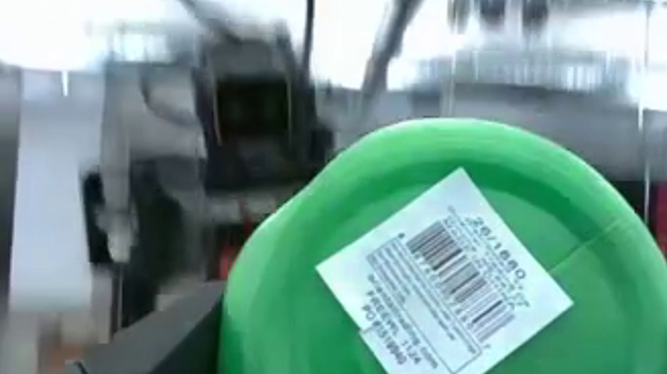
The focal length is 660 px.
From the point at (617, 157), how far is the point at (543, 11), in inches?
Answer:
About 43.6 inches, straight-line.
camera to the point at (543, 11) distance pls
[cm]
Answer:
Around 414.5 centimeters.
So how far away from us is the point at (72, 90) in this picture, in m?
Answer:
About 4.430 meters.
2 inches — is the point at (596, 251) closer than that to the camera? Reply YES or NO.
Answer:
NO
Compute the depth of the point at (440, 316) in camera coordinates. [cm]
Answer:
Around 9.2 centimeters.
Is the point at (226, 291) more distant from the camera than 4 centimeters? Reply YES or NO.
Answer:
YES
